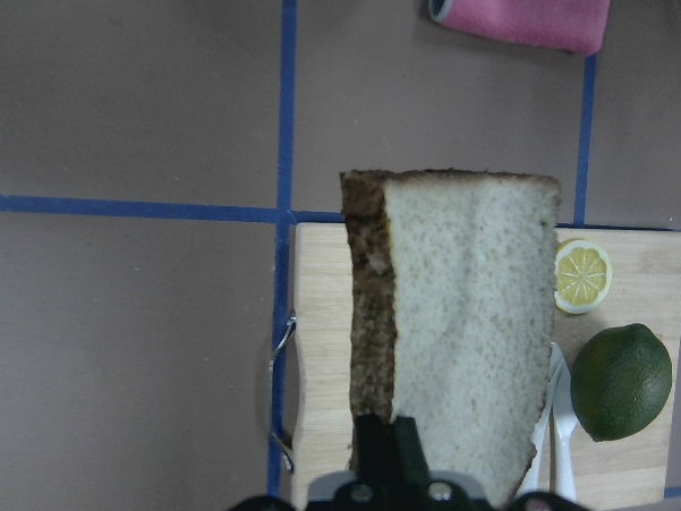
[request] What depth does the camera see the spot at (66, 109) at (centimeters)?
[reply] 32.4cm
[request] I want to know how far the spot at (346, 486) is from the camera. (Unit: centimeters)
[reply] 11.5cm
[request] Estimate the distance from the camera to the spot at (49, 286). (Unit: centimeters)
[reply] 33.3cm
[request] What's the camera depth reading for the spot at (380, 428) (centimeters)?
[reply] 14.9cm
[request] How far from the camera would you say the spot at (610, 203) is (centimeters)?
[reply] 42.3cm
[request] Is the spot at (401, 437) at a shallower depth than the spot at (129, 48)?
[reply] yes
[request] dist the spot at (66, 109) to the spot at (401, 437) (centimeters)?
[reply] 29.4cm
